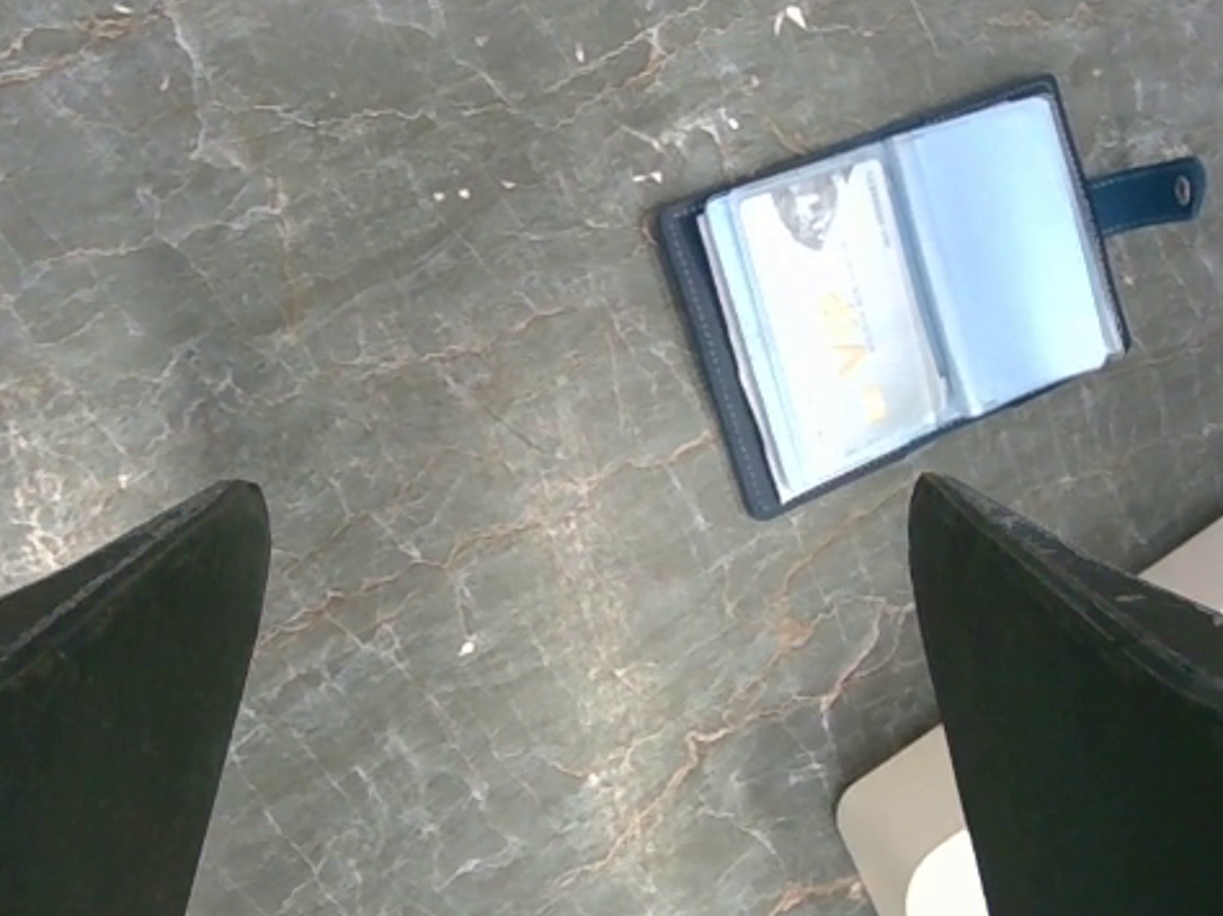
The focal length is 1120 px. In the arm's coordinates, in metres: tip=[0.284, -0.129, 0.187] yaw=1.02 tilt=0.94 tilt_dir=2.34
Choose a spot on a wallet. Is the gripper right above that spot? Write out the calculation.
Wallet: pixel (888, 274)
Where the gripper would land: (392, 441)
Error right in the image ≈ 0.157 m
Error up in the image ≈ 0.050 m
Image right, in the arm's axes = (cos(yaw), sin(yaw)) = (cos(1.02), sin(1.02)) = (0.523, 0.852)
Image up, in the arm's axes = (-sin(yaw), cos(yaw)) = (-0.852, 0.523)
Move = error right × image right + error up × image up = 0.157 × (0.523, 0.852) + 0.050 × (-0.852, 0.523) = (0.040, 0.160) m
Goal = tip + move = (0.284, -0.129) + (0.040, 0.160) = (0.324, 0.031) m
Length of the move = √(0.040² + 0.160²) = 0.165 m
Lined up (within 0.02 m)? 0.165 ≥ 0.02, so no
